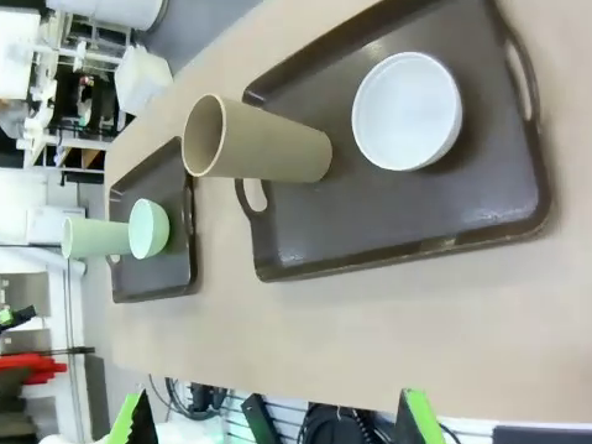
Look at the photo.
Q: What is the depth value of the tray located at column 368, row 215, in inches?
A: Roughly 19.0in from the viewpoint.
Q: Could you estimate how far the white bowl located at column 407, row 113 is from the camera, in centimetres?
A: That's 42.6cm.
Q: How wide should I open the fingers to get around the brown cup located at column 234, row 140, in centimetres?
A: 7.2cm, roughly.
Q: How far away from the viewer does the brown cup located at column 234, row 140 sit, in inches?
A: It's 16.4in away.
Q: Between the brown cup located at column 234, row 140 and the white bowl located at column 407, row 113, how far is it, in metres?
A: Roughly 0.180m in a straight line.
